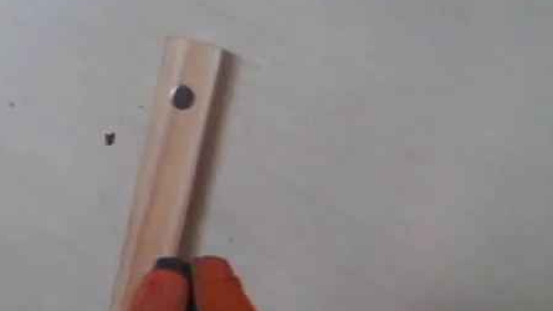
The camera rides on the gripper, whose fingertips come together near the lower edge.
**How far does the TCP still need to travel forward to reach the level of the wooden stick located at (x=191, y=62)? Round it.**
8 cm

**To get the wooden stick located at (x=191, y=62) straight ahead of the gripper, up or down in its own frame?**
up

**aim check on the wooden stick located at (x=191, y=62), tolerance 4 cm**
yes

